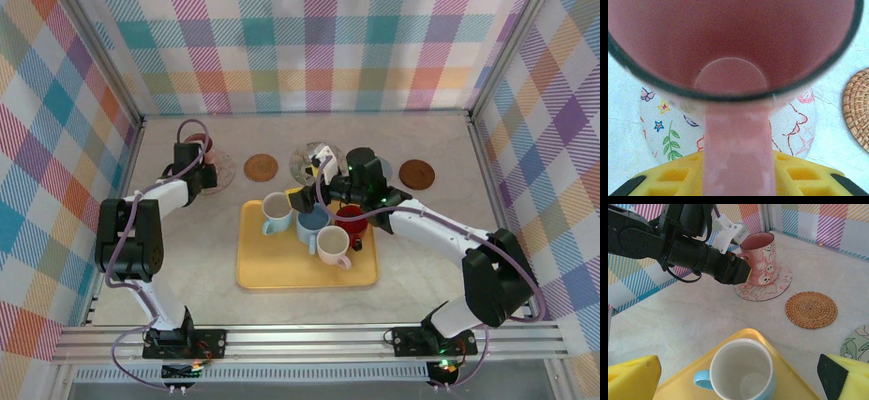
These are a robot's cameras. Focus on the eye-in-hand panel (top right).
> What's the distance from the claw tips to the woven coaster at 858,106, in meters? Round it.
That's about 0.14m.
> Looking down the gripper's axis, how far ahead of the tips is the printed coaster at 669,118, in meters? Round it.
I'd say 0.06m.
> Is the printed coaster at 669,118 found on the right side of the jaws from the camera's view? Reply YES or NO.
NO
